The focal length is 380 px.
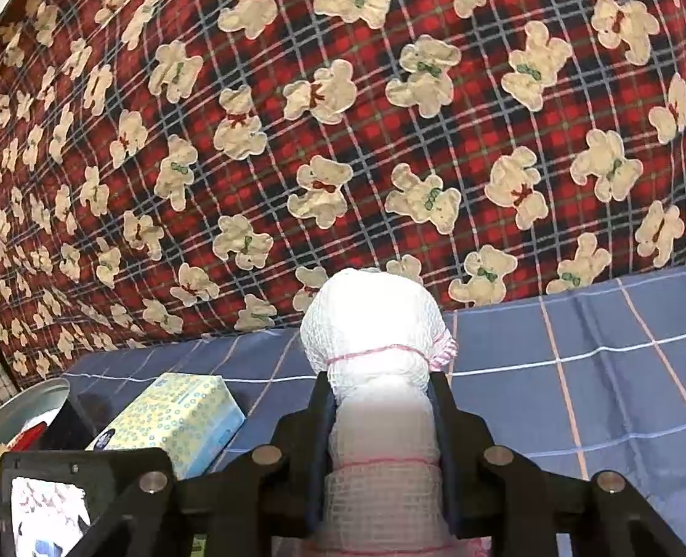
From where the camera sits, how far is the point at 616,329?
26.1 centimetres

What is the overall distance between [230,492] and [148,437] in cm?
22.8

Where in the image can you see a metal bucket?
(5,447)

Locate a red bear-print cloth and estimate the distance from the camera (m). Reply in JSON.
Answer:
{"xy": [374, 77], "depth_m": 0.306}

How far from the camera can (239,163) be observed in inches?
14.50

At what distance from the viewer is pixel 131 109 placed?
1.193 ft

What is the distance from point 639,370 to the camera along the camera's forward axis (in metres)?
0.210

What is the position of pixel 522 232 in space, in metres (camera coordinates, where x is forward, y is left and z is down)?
(0.341, -0.176, -0.046)

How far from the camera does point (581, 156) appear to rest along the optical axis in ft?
0.949

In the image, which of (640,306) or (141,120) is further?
(141,120)

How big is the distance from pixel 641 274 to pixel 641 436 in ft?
0.714

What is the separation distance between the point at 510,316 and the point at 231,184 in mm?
315

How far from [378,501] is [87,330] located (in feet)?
2.530

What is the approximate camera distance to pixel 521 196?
1.071ft

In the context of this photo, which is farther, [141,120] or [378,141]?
[141,120]

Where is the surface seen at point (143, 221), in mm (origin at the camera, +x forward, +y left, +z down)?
(430, 255, -72)

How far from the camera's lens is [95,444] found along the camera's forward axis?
25.0 centimetres

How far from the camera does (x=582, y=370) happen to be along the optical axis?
0.787 ft
